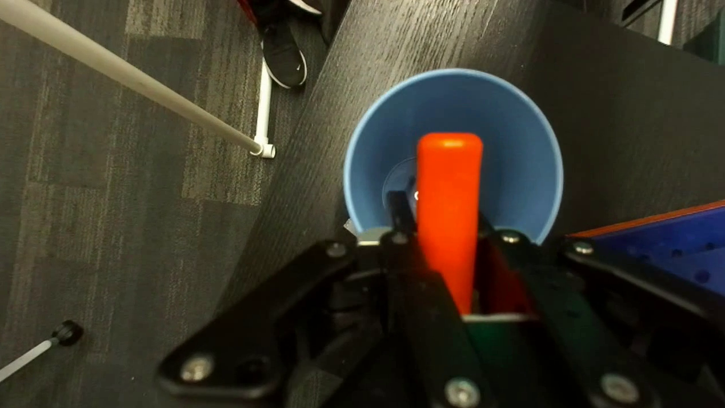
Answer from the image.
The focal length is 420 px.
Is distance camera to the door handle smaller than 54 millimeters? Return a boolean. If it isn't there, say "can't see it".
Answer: can't see it
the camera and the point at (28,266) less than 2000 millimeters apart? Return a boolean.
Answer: true
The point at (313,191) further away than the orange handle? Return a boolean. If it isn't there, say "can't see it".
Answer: true
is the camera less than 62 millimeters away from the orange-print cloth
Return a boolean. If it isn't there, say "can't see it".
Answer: can't see it
